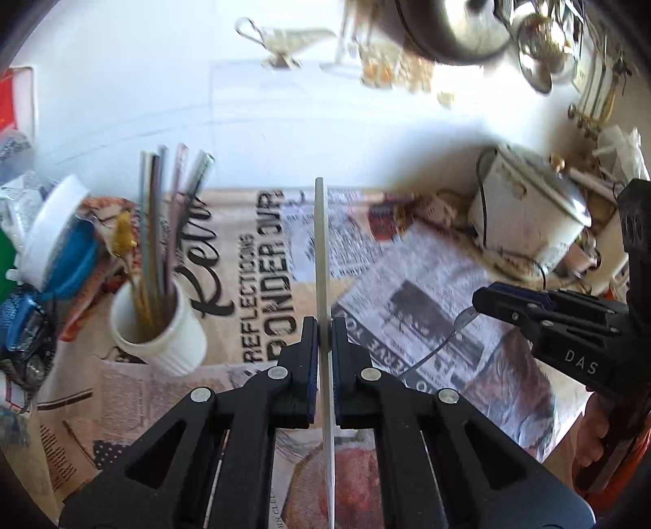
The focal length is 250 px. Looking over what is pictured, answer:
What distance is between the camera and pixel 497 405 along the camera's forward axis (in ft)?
0.805

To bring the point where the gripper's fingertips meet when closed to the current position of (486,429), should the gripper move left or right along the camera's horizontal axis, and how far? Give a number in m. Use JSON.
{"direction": "right", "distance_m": 0.044}

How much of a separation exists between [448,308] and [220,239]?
1.221ft

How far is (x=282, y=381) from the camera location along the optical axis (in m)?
0.074

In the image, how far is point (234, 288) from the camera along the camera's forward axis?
1.057 ft

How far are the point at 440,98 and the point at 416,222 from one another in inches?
9.86

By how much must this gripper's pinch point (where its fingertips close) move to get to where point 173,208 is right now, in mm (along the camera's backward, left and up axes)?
(-55, 133, 81)

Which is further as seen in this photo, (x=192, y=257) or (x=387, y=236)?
(x=387, y=236)

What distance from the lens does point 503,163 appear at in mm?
348

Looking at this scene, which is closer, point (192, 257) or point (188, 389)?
point (188, 389)

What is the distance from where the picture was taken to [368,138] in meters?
0.376

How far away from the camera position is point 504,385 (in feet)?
0.871

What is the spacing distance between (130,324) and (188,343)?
2.72 inches

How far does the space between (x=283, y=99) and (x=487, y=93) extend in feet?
1.249

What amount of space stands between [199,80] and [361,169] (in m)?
0.308

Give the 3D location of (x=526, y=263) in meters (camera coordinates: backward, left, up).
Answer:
(-0.359, -0.377, -0.002)

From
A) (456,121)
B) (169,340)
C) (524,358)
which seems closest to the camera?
(169,340)

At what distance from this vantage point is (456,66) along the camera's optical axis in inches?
11.01

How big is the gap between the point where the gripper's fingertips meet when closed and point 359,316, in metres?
0.199

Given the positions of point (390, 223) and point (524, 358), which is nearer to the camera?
point (524, 358)

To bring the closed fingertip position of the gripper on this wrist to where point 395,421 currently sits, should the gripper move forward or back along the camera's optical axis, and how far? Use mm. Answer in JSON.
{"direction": "back", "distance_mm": 75}

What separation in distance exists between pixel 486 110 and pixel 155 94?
1.876 feet

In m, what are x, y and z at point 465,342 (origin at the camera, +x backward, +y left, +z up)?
(-0.311, -0.202, -0.117)

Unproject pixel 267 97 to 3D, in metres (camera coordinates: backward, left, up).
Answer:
(-0.290, 0.082, 0.230)

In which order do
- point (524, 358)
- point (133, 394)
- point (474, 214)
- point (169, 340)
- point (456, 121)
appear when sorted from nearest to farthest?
point (169, 340)
point (133, 394)
point (524, 358)
point (456, 121)
point (474, 214)

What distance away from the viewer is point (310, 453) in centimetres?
20.2

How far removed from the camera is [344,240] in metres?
0.413
